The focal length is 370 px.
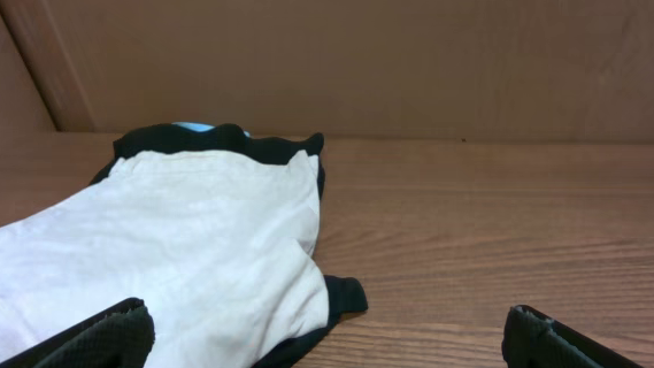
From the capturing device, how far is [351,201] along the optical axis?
450 millimetres

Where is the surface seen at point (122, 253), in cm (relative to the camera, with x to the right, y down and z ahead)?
(-17.0, 5.8, 30.9)

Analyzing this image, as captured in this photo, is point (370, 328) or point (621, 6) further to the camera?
point (621, 6)

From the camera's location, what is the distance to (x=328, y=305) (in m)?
0.288

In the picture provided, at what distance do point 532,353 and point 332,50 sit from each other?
20.14 inches

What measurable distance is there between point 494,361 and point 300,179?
0.816 feet

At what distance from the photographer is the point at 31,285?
0.863 ft

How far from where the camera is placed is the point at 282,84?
57.4 centimetres

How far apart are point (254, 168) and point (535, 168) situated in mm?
386

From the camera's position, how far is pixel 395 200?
0.452 meters

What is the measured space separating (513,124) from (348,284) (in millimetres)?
422

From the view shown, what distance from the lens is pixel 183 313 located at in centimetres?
25.0

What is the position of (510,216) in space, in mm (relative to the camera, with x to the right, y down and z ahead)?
(208, 37, 419)

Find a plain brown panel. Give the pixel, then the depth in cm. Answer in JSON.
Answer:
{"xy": [397, 48], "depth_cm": 53.0}

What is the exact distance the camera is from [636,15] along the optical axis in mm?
487

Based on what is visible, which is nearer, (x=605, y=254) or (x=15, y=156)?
(x=605, y=254)

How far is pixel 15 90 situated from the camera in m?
0.598

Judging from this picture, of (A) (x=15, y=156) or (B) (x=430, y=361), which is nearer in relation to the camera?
(B) (x=430, y=361)
